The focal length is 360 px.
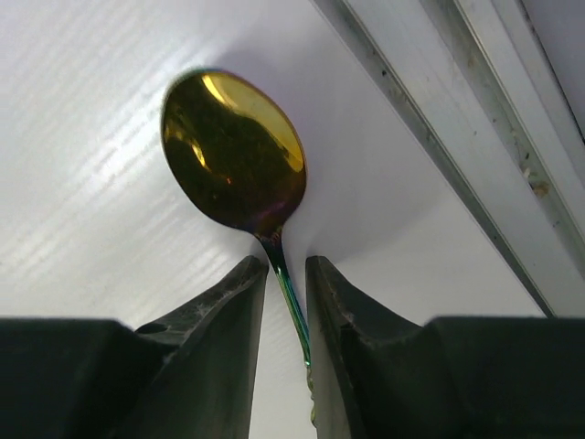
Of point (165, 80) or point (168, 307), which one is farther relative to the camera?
point (168, 307)

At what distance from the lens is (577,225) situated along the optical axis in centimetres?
17.6

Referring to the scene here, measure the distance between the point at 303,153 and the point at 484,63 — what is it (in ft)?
0.26

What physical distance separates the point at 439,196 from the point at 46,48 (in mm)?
148

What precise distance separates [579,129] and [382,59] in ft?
0.32

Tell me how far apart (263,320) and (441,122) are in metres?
0.12

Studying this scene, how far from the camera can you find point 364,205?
0.14 metres

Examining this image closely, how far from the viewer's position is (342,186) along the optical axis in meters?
0.14

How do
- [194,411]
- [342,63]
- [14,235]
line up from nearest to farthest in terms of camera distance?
[194,411], [342,63], [14,235]

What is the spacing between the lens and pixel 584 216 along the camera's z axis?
0.569 ft

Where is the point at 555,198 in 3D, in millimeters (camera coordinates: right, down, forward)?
(124, -9, 167)

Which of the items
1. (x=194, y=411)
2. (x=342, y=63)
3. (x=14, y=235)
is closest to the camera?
(x=194, y=411)

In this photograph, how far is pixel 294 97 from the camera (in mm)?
123

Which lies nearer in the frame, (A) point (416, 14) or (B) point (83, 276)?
(A) point (416, 14)

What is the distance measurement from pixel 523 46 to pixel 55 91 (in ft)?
0.55

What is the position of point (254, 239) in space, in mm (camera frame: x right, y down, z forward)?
(-14, 9, 146)

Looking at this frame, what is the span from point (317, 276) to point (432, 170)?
0.06 meters

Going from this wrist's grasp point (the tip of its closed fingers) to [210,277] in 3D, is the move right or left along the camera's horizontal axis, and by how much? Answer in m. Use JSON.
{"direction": "left", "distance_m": 0.032}

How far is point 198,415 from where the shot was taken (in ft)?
0.20

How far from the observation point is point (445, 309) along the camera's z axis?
0.17 metres

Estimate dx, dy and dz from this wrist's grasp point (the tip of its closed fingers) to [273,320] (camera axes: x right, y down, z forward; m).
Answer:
(-0.005, 0.029, 0.017)

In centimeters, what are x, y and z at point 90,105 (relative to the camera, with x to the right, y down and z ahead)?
(-6.8, -3.8, 12.2)

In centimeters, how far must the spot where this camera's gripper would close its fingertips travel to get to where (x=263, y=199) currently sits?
3.5

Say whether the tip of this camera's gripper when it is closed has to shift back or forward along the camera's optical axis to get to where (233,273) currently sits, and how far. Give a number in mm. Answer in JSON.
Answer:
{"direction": "back", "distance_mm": 34}

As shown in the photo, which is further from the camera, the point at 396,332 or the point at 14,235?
the point at 14,235

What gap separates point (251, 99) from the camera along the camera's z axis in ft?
0.37

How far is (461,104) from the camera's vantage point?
0.14 m
